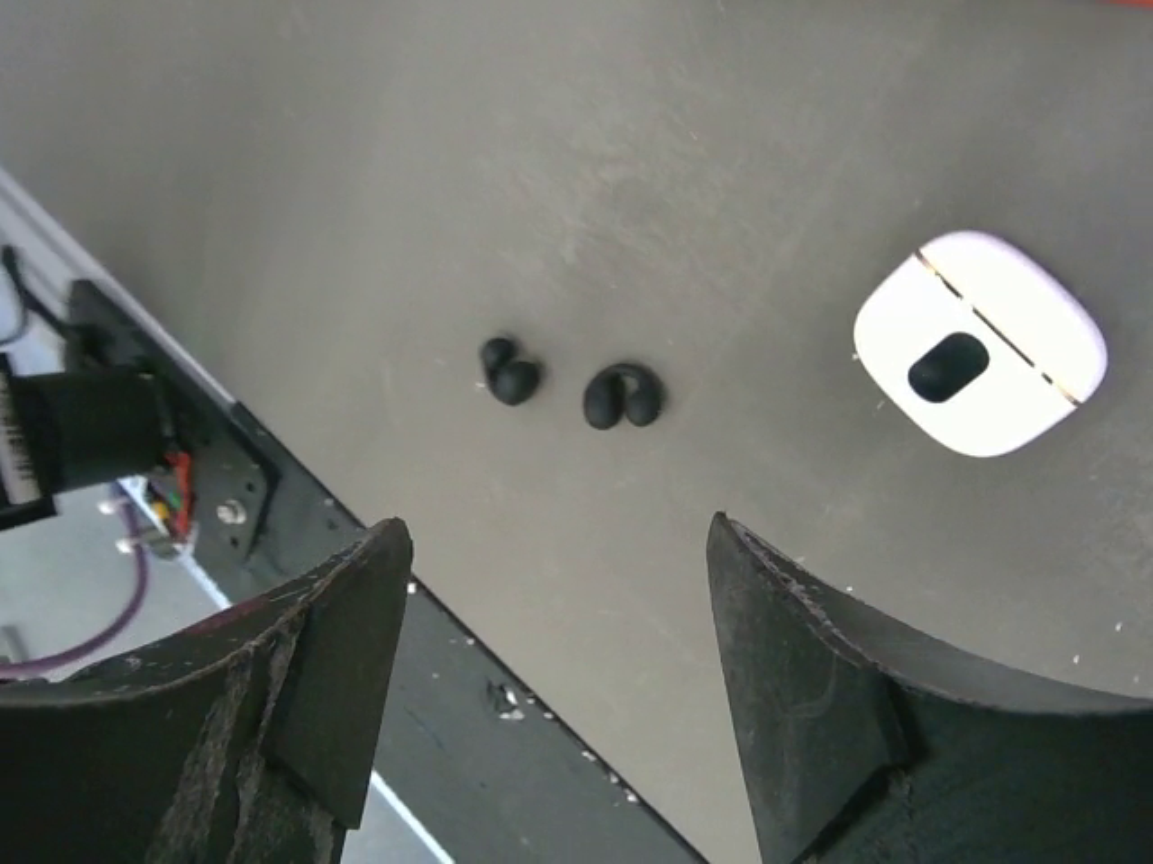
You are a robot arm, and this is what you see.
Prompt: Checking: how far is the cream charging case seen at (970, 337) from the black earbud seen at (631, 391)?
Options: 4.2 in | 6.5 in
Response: 4.2 in

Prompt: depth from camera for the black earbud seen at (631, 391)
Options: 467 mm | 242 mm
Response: 242 mm

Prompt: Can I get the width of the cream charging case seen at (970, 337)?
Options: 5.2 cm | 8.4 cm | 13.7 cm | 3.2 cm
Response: 5.2 cm

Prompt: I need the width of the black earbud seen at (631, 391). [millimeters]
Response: 17 mm

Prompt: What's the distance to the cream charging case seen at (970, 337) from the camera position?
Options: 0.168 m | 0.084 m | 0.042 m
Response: 0.168 m

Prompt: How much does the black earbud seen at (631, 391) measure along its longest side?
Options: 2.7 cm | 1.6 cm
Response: 2.7 cm

